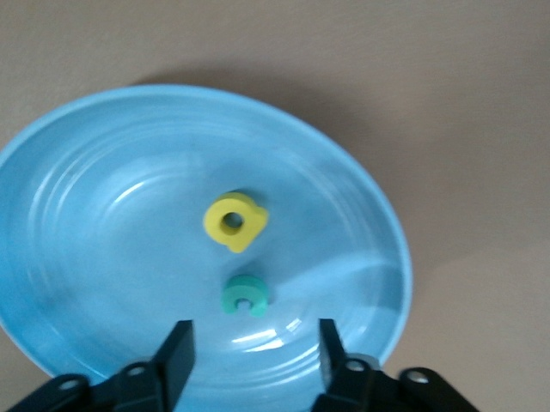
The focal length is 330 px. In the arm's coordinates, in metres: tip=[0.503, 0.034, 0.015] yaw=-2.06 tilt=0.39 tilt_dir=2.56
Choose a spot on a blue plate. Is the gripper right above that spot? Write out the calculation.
Blue plate: at (69, 283)
Going straight down, the gripper lands at: (258, 317)
Gap right in the picture ≈ -0.097 m
Gap up in the picture ≈ 0.021 m
Picture right, in the arm's axes = (cos(yaw), sin(yaw)) = (cos(-2.06), sin(-2.06)) = (-0.470, -0.883)
Picture up, in the arm's axes = (-sin(yaw), cos(yaw)) = (0.883, -0.470)
Move = gap right × picture right + gap up × picture up = -0.097 × (-0.470, -0.883) + 0.021 × (0.883, -0.470) = (0.064, 0.076) m
Target = tip + move = (0.503, 0.034) + (0.064, 0.076) = (0.567, 0.110) m
Distance to move = √(0.064² + 0.076²) = 0.099 m
Lined up (within 0.02 m)? 0.099 ≥ 0.02, so no
